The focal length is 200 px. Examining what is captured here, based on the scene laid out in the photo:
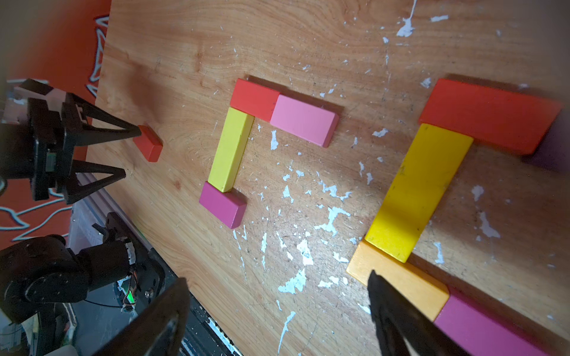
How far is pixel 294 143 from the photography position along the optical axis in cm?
20.4

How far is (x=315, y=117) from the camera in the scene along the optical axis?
0.579ft

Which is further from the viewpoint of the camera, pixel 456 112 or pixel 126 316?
pixel 126 316

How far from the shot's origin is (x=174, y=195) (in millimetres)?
303

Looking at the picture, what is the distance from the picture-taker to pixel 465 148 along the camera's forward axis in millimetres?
127

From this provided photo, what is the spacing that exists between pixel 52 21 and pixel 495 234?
731mm

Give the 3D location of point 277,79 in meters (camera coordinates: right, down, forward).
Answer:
(-0.002, -0.094, 0.215)

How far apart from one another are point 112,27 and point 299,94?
18.46 inches

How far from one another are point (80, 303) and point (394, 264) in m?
0.705

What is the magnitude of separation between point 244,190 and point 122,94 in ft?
1.135

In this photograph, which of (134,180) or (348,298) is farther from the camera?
(134,180)

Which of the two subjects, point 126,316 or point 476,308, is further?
point 126,316

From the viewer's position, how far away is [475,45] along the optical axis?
13.6cm

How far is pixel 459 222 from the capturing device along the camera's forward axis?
140 millimetres

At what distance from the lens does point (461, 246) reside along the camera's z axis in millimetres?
139

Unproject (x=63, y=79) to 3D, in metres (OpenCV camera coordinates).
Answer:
(-0.480, -0.194, 0.442)

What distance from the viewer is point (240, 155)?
9.16 inches

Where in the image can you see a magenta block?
[481,326]

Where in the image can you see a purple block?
[549, 154]
